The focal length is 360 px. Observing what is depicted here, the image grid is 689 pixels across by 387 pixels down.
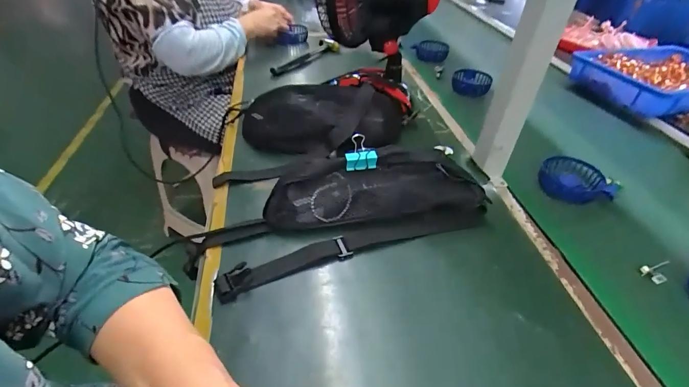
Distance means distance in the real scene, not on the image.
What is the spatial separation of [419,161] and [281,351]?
286 millimetres

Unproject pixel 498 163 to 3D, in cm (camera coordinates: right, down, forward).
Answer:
(23.4, -4.5, 54.4)

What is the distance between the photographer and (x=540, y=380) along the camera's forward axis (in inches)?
13.22

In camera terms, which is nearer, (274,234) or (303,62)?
(274,234)

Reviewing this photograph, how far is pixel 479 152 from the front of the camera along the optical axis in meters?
0.537

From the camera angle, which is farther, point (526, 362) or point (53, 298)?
point (526, 362)

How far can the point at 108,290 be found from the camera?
0.287 m

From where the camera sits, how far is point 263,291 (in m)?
0.401

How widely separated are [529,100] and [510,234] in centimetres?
17.8

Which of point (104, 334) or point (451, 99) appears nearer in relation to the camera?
point (104, 334)

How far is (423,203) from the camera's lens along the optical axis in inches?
18.80

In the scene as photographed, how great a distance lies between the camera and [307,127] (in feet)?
1.928

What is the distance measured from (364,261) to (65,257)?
0.290 m

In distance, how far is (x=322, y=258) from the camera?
43.4 centimetres

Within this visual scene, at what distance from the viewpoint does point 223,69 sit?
3.129ft

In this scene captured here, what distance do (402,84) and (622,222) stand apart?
0.430m

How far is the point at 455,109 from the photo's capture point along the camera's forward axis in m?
0.867

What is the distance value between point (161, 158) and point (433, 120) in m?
0.884

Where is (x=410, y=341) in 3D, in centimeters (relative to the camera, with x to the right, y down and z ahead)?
(6.7, 15.0, 36.3)

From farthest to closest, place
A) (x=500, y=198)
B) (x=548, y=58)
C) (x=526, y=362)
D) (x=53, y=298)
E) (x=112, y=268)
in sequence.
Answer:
(x=500, y=198)
(x=548, y=58)
(x=526, y=362)
(x=112, y=268)
(x=53, y=298)

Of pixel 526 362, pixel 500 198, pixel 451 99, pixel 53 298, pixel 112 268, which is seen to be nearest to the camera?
pixel 53 298

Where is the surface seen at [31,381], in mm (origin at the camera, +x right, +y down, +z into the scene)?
(-179, 108, 205)

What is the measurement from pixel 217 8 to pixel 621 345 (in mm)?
975
